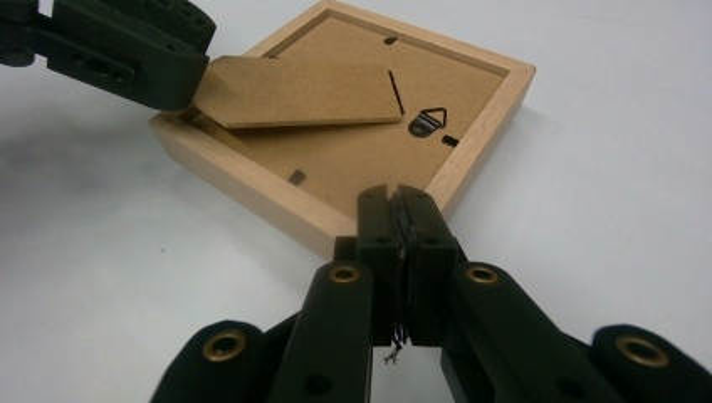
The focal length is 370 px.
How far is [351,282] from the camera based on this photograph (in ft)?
0.219

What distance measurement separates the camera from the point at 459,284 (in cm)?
6.7

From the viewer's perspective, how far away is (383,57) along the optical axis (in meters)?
0.176

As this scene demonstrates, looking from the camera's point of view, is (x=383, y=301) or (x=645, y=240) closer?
(x=383, y=301)

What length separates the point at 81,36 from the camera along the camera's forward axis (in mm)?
109

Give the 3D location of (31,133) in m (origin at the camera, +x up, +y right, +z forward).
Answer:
(0.036, -0.174, 0.194)

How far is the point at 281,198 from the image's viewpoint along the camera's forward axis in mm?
127

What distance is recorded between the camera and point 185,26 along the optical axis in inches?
5.31

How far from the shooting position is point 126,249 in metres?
0.150

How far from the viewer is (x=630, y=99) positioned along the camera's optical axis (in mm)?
191

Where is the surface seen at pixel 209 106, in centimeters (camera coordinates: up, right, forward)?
(3.6, -5.5, 13.8)

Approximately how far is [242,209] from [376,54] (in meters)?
0.097

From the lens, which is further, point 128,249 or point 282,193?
point 128,249

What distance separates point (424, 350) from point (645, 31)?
24.7 centimetres

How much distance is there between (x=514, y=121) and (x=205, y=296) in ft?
0.540

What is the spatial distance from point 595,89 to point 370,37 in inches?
4.94

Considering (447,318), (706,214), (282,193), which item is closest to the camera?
(447,318)

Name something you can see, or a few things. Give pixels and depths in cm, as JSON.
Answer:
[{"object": "stand", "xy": [303, 93], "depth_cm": 15.2}]
